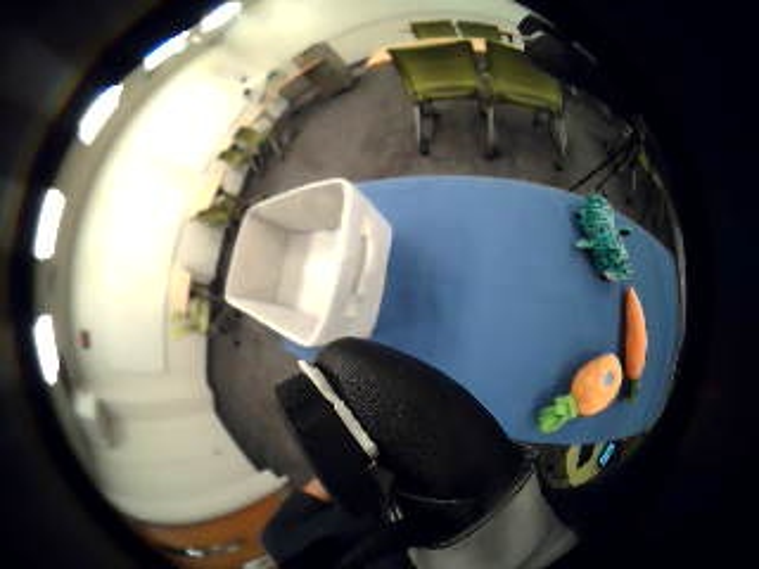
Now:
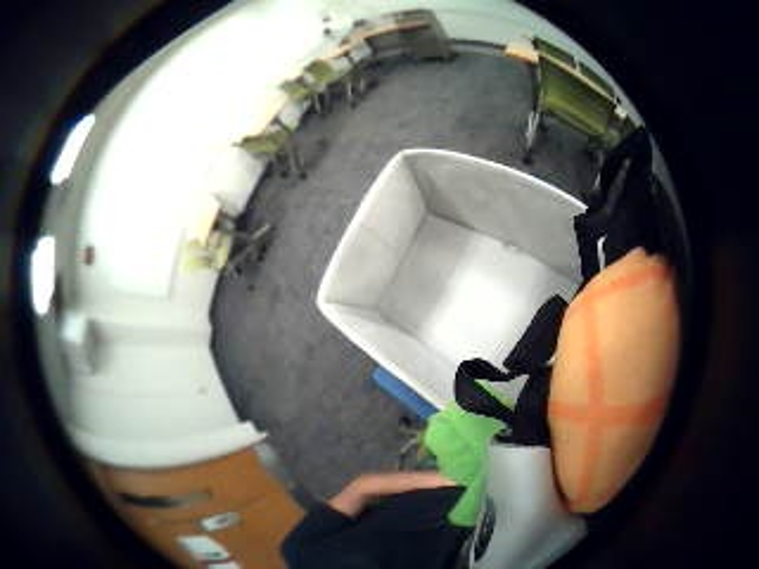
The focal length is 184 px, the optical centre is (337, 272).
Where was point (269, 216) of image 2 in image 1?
hidden
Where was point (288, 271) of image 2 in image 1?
hidden
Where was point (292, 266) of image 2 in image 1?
hidden
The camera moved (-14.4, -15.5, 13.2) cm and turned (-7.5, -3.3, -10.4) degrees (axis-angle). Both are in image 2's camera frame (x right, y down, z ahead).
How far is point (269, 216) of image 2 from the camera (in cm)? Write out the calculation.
Match in image 1: hidden, so can't triangulate
Depth ≈ 201.8 cm
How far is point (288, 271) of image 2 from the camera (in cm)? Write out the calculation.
Match in image 1: hidden, so can't triangulate
Depth ≈ 162.5 cm
